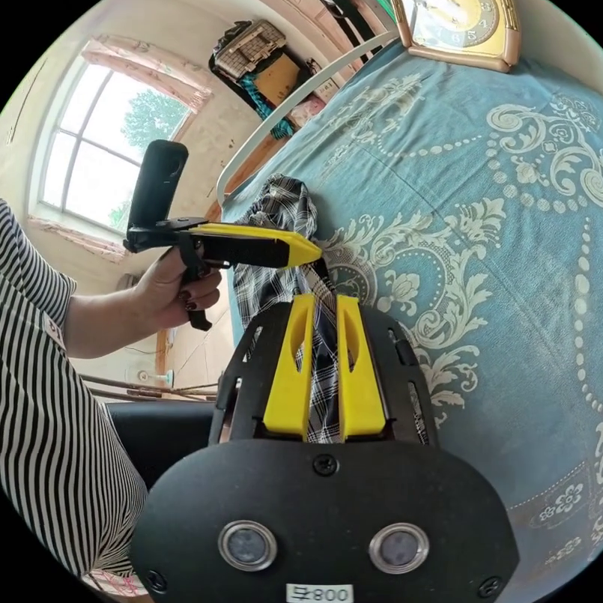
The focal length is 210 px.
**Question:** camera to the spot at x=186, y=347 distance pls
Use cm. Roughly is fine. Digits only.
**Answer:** 256

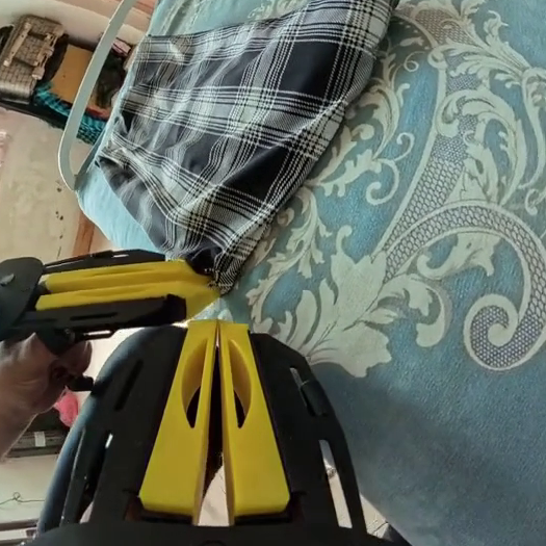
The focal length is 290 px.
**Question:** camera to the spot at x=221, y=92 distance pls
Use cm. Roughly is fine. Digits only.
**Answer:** 27

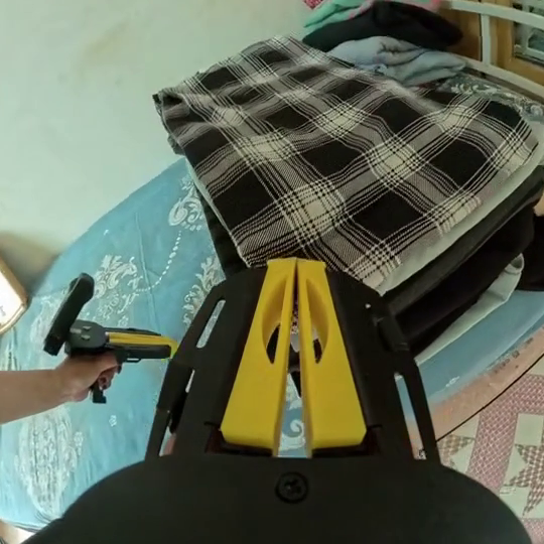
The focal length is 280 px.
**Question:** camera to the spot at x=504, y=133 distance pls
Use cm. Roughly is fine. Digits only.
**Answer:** 19

